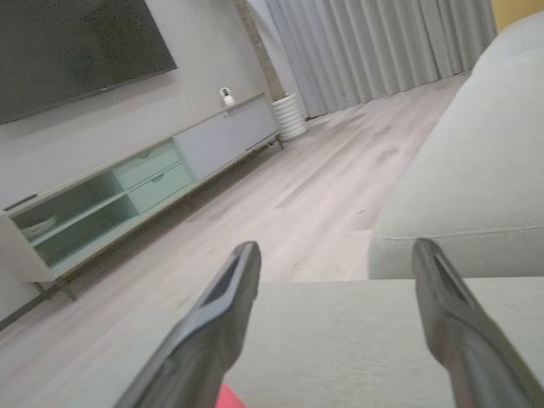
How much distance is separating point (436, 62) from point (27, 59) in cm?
295.4

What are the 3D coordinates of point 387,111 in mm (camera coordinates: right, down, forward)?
(933, -751, 3037)

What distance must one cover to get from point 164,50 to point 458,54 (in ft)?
7.74

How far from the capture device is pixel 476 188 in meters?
0.48

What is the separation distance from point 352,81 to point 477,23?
4.013ft

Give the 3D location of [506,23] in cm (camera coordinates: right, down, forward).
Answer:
(139.6, -109.0, 214.2)

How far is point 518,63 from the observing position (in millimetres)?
992

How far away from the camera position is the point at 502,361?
0.06m

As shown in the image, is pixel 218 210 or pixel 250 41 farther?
pixel 250 41

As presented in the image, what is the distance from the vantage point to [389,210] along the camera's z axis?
57.5cm

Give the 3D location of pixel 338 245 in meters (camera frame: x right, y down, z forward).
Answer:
(0.229, 0.145, 1.301)

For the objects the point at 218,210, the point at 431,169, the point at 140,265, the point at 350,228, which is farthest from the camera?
the point at 218,210

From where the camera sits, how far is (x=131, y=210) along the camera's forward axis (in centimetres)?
234.4

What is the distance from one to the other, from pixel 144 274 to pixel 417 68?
113.52 inches

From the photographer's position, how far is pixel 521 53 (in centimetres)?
116.4

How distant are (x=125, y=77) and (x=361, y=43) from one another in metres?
2.12

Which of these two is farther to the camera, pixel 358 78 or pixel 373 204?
pixel 358 78

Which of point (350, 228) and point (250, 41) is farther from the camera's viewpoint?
point (250, 41)

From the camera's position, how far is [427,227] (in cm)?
49.0

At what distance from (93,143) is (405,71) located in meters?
2.63

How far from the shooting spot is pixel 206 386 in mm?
74

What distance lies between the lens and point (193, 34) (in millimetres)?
3132

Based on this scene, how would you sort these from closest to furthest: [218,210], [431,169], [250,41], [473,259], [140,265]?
[473,259] → [431,169] → [140,265] → [218,210] → [250,41]
